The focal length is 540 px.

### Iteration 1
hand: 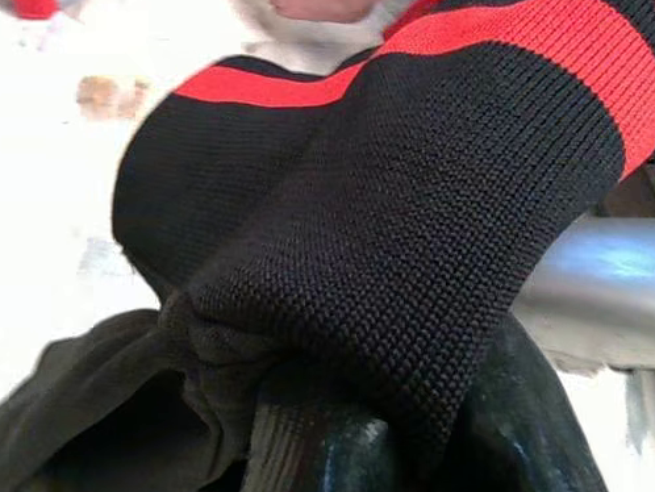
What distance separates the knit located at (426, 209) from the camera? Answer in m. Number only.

0.062

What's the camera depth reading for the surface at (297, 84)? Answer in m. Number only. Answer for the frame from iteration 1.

0.124


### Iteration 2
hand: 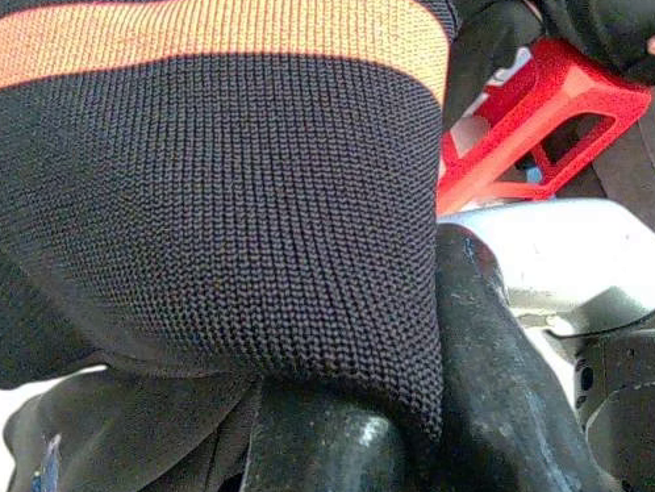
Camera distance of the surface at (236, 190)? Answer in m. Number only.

0.063


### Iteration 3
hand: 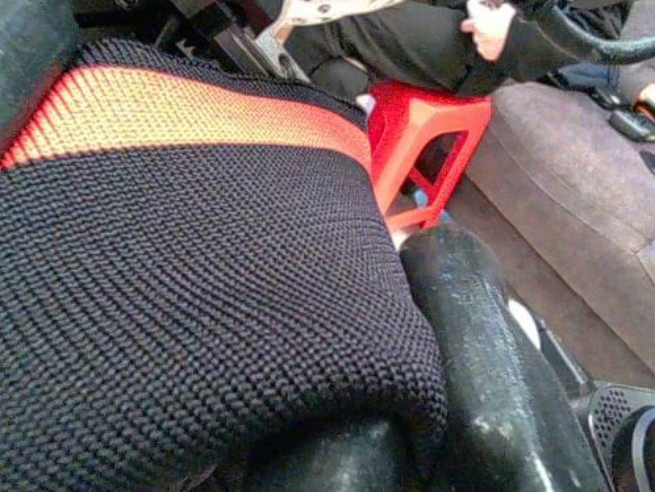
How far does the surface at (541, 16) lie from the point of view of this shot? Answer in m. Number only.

0.131


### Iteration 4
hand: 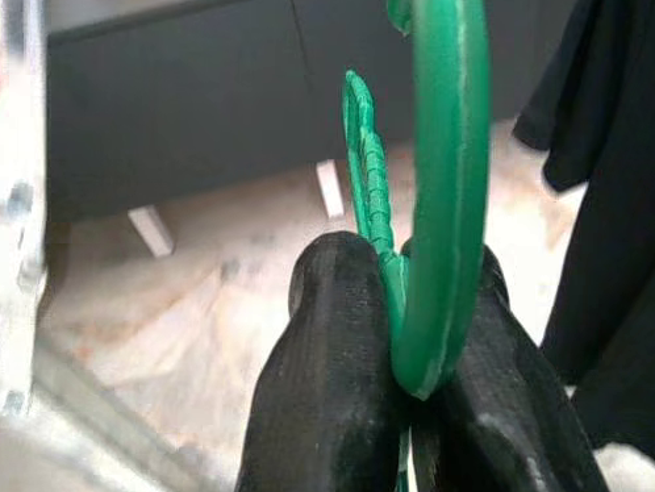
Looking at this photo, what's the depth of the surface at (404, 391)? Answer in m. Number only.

0.063

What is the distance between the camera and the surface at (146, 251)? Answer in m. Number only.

1.167

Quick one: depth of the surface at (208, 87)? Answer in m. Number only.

0.819

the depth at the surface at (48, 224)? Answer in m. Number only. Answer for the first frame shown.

0.741

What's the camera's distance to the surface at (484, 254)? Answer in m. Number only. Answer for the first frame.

0.060

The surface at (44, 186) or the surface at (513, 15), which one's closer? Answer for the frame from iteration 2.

surface at (44, 186)

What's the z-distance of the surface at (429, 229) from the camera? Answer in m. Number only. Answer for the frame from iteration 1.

0.061

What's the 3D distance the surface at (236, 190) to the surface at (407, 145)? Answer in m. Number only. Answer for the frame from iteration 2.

0.022

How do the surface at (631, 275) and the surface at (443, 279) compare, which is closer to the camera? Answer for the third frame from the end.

surface at (443, 279)

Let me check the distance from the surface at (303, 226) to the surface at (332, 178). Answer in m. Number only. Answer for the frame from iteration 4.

0.145

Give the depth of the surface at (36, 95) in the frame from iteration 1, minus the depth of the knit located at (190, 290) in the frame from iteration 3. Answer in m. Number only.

0.731

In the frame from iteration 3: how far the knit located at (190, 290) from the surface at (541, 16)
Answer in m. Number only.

0.118

